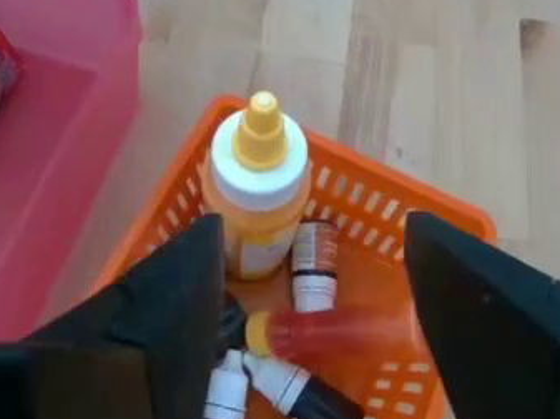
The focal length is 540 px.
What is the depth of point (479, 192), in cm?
25.3
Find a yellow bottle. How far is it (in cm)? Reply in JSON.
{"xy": [255, 167], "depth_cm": 14.2}
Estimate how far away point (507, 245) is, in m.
0.242
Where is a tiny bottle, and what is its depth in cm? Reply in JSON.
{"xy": [303, 398], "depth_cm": 19.0}
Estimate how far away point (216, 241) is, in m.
0.092
